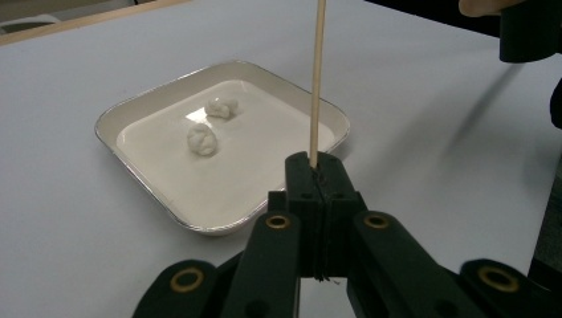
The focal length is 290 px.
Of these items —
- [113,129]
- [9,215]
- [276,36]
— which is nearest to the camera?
[9,215]

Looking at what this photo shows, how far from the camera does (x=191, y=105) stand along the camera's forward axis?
10.07 inches

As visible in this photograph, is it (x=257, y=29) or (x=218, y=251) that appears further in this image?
(x=257, y=29)

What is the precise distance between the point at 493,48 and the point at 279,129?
336mm

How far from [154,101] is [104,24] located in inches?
8.69

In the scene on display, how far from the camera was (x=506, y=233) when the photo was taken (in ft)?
0.589

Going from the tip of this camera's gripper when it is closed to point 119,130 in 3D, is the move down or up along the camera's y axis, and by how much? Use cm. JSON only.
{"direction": "up", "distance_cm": 3.0}

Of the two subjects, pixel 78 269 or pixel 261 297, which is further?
pixel 78 269

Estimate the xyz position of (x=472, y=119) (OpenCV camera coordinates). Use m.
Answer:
(0.176, -0.036, 0.263)

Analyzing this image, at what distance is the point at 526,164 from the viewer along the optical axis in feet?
0.734

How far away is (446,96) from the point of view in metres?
0.290

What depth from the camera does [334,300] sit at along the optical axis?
148 millimetres

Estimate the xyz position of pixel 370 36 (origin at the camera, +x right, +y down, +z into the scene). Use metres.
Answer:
(0.120, -0.166, 0.386)

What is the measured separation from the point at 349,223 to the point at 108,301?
135mm

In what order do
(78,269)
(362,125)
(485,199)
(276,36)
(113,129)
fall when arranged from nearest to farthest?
(78,269), (485,199), (113,129), (362,125), (276,36)

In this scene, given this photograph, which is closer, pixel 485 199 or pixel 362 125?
pixel 485 199

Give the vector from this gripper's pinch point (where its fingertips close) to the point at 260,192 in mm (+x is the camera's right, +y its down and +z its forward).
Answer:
(-23, 15, 79)

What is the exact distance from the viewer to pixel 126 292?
146 millimetres

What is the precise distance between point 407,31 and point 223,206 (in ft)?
1.231

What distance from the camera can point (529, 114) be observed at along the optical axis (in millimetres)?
271

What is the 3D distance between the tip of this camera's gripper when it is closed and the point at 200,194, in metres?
0.099

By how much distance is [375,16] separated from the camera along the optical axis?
44.0cm

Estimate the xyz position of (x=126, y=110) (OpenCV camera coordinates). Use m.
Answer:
(-0.123, -0.039, 0.228)

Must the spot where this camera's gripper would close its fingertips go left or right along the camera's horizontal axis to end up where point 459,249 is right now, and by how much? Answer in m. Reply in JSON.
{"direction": "right", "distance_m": 0.097}

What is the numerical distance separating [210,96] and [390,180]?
0.173 metres

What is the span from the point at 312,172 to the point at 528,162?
8.98 inches

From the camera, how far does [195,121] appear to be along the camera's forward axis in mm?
241
